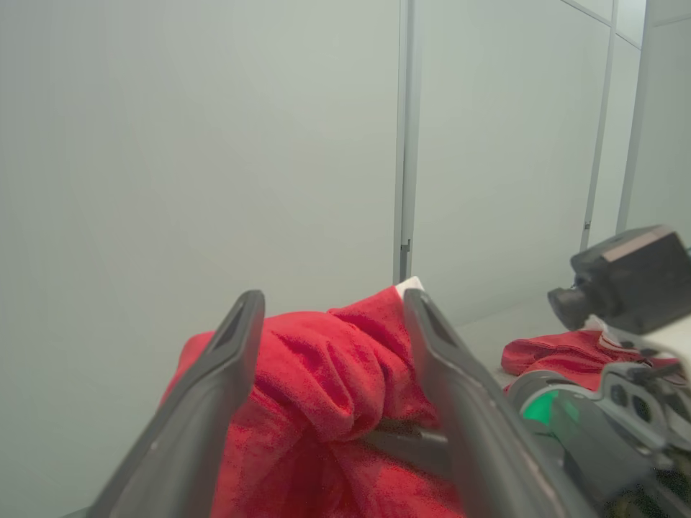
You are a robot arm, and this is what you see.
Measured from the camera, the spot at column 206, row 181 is 64.9 centimetres away.
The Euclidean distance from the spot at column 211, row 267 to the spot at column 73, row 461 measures 42.8 centimetres.
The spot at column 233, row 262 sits 70.5 centimetres from the camera.
